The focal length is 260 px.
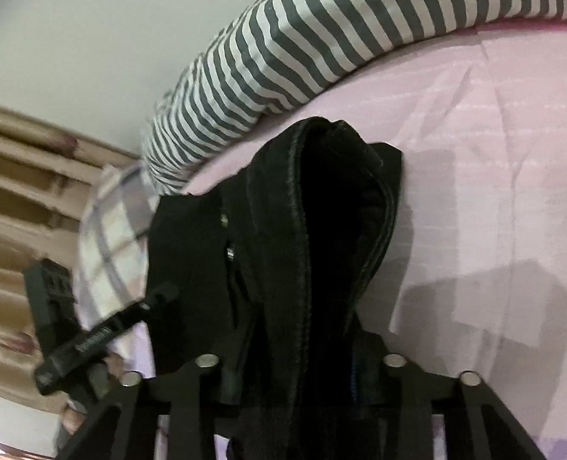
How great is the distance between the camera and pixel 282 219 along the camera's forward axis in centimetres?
9.0

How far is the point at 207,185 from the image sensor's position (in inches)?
12.80

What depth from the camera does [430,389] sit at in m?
0.058

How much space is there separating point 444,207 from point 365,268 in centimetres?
5.9

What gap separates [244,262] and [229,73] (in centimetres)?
16.8

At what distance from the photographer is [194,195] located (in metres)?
0.222

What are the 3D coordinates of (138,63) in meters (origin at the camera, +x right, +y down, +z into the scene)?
(-0.296, -0.340, 0.391)

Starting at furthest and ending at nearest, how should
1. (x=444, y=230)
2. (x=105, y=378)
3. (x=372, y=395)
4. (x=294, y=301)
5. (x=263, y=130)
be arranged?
(x=263, y=130), (x=105, y=378), (x=444, y=230), (x=294, y=301), (x=372, y=395)

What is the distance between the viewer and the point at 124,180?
581 mm

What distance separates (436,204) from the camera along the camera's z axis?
120 mm

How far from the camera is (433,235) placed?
118 mm

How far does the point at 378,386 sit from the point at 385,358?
11mm

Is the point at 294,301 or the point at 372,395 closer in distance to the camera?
the point at 372,395

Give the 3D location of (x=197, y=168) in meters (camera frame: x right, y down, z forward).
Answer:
(-0.122, -0.088, 0.351)

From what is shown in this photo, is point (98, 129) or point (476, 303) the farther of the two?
point (98, 129)

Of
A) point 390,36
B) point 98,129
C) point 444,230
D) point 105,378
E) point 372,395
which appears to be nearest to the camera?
point 372,395

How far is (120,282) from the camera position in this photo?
503 mm

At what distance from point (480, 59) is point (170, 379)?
9.41 inches

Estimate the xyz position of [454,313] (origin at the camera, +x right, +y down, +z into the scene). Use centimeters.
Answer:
(8.0, 3.8, 9.8)

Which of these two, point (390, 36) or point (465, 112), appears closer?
point (465, 112)

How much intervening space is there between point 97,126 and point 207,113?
69.7cm

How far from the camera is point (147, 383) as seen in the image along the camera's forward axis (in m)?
0.067

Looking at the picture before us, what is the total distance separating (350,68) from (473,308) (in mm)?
190
